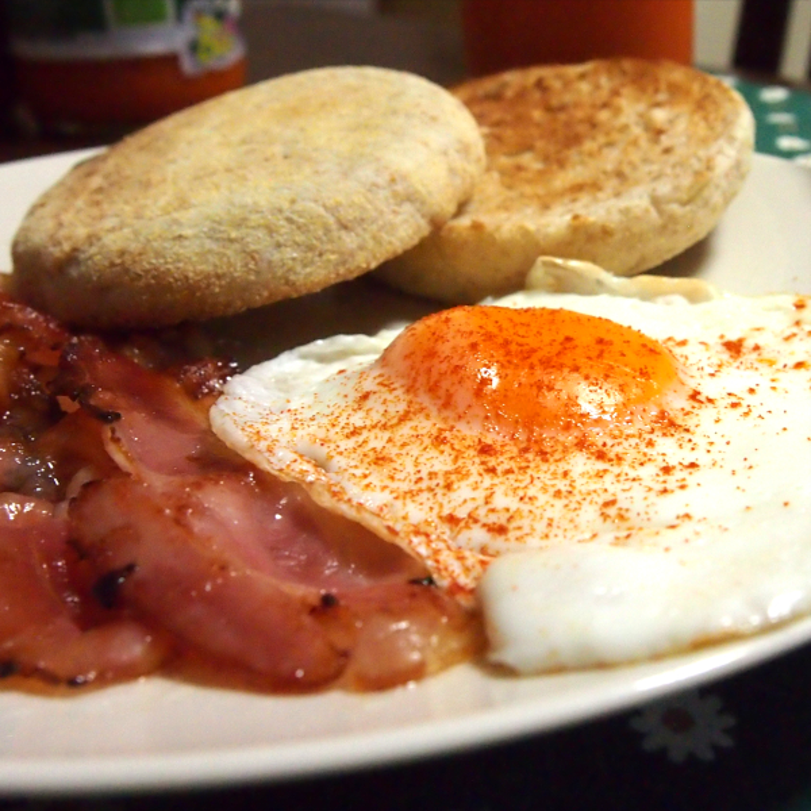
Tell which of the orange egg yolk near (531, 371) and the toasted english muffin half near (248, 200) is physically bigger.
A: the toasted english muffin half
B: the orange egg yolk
A

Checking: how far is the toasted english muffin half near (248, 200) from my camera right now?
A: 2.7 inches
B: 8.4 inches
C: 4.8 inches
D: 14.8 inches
B

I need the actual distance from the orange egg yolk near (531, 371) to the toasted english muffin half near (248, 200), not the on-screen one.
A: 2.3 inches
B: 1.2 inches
A

